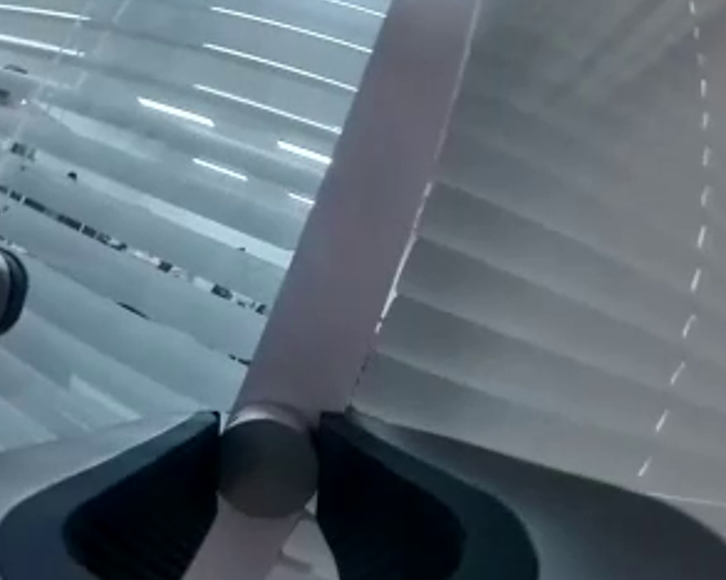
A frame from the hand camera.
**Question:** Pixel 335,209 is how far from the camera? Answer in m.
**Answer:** Estimated at 0.117 metres.

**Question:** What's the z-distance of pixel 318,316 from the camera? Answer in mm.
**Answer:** 113 millimetres.

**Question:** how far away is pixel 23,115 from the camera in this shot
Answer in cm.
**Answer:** Depth: 12.7 centimetres.

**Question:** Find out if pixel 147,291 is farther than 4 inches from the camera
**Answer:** Yes.

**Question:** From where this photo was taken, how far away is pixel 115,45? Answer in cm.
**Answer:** I'd say 13.5 centimetres.

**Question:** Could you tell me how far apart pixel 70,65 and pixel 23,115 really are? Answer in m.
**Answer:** Best guess: 0.037 metres.

